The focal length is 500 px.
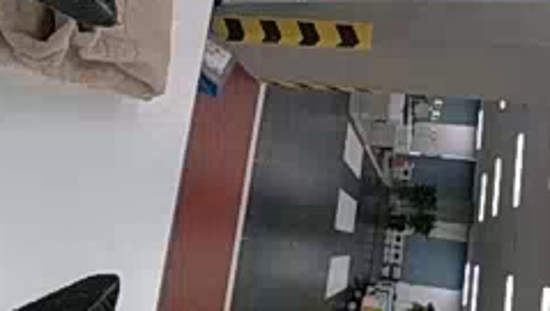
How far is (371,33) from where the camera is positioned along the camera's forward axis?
228.6cm

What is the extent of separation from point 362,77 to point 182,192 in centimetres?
116.0

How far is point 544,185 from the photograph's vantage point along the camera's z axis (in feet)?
21.857

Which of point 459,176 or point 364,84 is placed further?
point 459,176

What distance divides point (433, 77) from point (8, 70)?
8.133 feet

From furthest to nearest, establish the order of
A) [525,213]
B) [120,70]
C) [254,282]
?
[525,213], [254,282], [120,70]

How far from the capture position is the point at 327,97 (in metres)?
5.607

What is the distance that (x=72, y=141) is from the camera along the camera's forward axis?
0.452 m

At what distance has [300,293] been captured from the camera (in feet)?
17.605

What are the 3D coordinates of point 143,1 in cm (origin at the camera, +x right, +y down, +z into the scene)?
(-11.5, -13.7, 45.2)

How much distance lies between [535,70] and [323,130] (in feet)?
11.129

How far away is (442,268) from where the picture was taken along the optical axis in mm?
15515

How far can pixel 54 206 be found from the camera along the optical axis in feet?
1.438

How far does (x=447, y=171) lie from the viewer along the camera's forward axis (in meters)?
15.489

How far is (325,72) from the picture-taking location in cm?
279.0

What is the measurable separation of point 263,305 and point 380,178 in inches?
365.65

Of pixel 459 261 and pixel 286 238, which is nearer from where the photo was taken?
pixel 286 238

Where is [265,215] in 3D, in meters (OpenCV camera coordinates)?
(-0.061, 0.455, 3.838)

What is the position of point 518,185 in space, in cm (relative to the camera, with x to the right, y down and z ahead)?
(416.4, 51.4, 820.0)

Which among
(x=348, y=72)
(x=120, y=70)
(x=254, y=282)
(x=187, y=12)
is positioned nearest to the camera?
(x=120, y=70)

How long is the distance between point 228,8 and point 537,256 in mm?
5992

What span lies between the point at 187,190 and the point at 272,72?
894 millimetres

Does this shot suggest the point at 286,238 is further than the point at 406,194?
No
